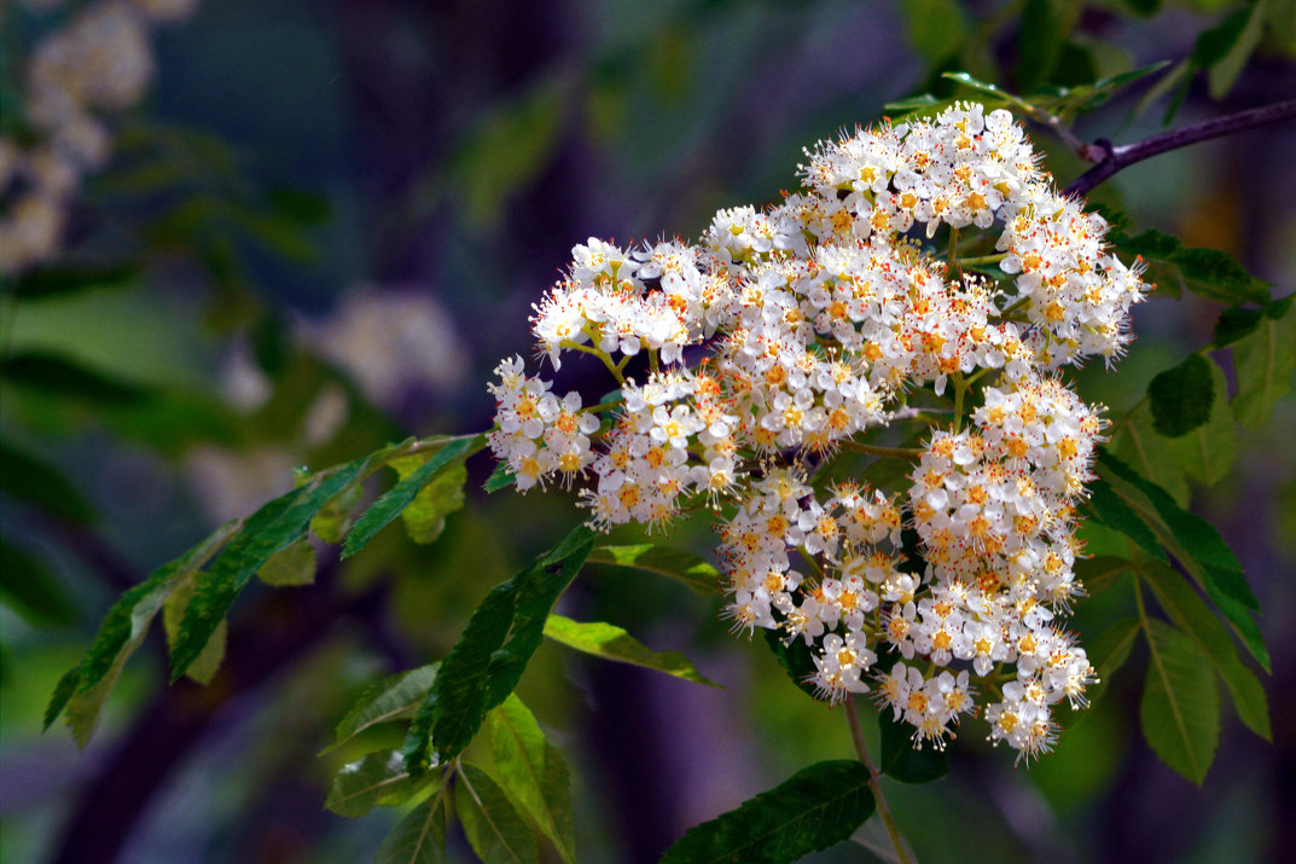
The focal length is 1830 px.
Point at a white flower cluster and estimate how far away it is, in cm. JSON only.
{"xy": [843, 371], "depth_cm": 28.3}
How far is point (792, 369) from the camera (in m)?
0.28
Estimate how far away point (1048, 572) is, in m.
0.29
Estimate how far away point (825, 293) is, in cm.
29.0
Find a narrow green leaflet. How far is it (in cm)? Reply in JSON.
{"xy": [500, 642], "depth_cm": 27.6}
